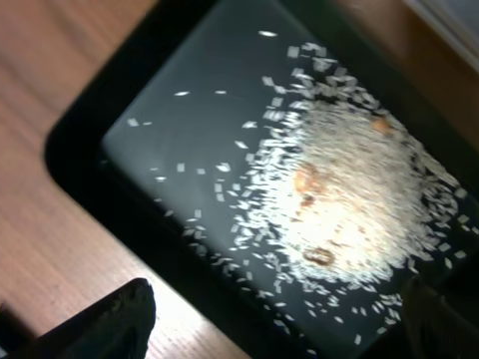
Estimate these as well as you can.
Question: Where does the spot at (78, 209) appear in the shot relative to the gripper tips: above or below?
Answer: above

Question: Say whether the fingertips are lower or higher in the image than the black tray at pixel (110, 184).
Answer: lower

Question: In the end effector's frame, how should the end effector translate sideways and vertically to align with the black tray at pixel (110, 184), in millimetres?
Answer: left 117, down 32

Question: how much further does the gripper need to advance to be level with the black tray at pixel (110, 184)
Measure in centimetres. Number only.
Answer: 13.3

